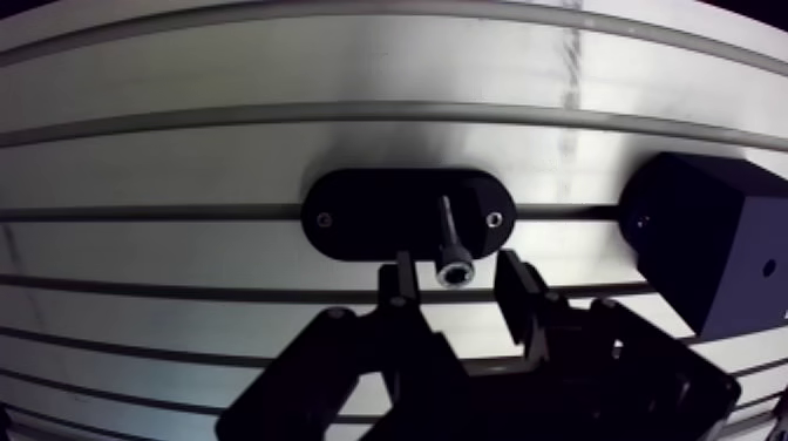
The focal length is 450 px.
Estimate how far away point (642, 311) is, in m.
0.251
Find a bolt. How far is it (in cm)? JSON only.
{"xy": [449, 235], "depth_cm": 18.7}
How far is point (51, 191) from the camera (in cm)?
21.7
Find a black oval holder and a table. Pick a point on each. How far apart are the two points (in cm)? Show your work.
Black oval holder: pixel (362, 217), depth ≈ 21.1 cm
Table: pixel (235, 141), depth ≈ 20.9 cm
Difference in the image plane ≈ 7.3 cm
Depth difference = 21.1 - 20.9 = 0.2 cm
Total distance = sqrt(difference in the image plane^2 + depth difference^2) = sqrt(7.3^2 + 0.2^2) = 7.3 cm
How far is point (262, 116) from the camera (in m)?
0.210
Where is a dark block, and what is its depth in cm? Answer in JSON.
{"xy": [704, 252], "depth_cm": 17.2}
